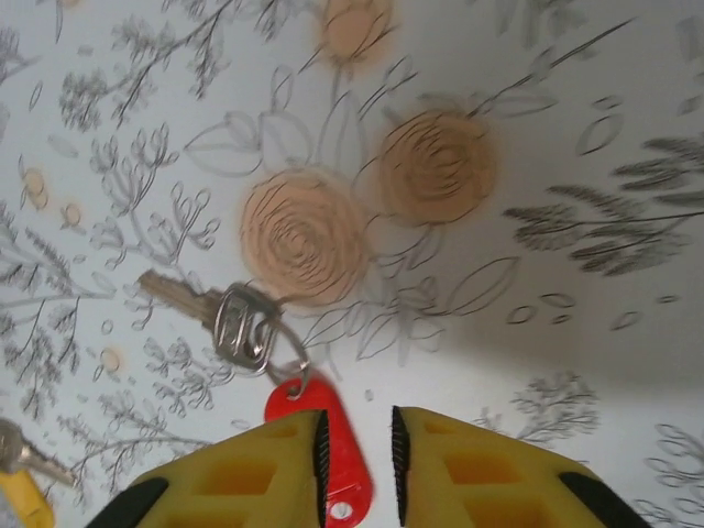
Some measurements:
(1) how far apart the silver key near (171, 290) and point (492, 191)
No need to be exact.
Solution: 0.10 metres
(2) Estimate, in the real 3D scene, the distance from point (557, 145) to point (246, 437). No need to be exact.
Solution: 0.08 metres
(3) Depth reading at point (492, 191)? No need to be exact.
Solution: 0.10 metres
(4) In the actual world, point (0, 391) is how far from point (140, 127)? No need to be exact.
Solution: 0.15 metres
(5) how far apart point (125, 241) and point (112, 169)
No need to be exact.
Solution: 0.02 metres
(6) distance camera the silver key near (171, 290)
No need to be exact.
Solution: 0.14 metres
(7) does point (125, 241) sit further than 0.3 metres away from the lens
Solution: no
